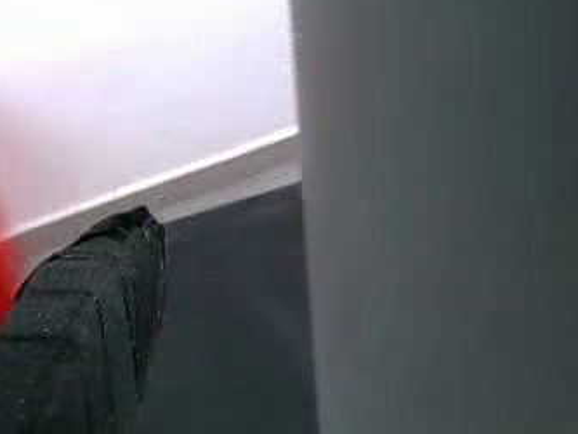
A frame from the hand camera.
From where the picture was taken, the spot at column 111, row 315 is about 7.8cm away.
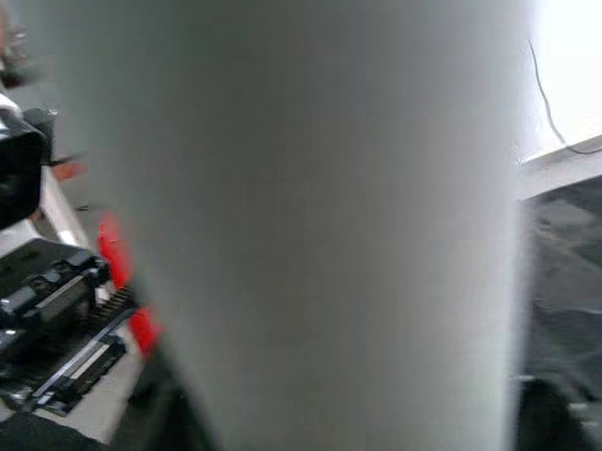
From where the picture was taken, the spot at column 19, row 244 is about 16.2cm away.
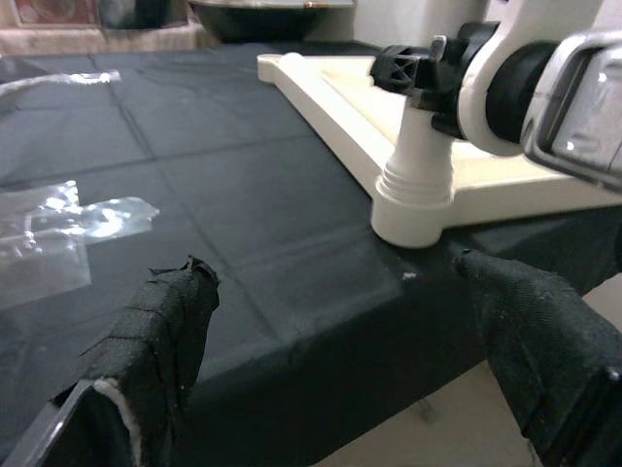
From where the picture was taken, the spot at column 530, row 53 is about 17.6cm away.
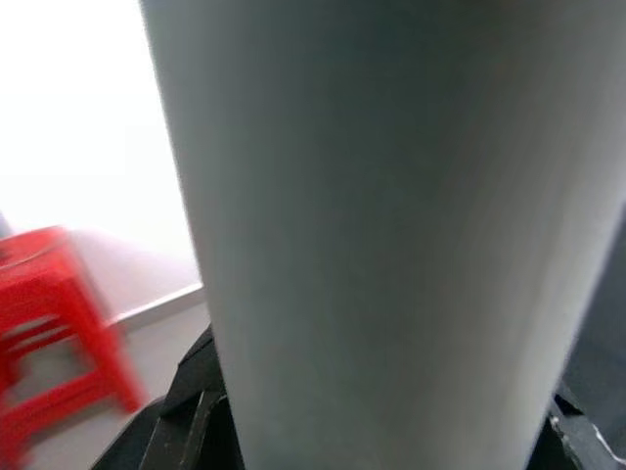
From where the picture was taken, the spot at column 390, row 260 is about 4.7cm away.
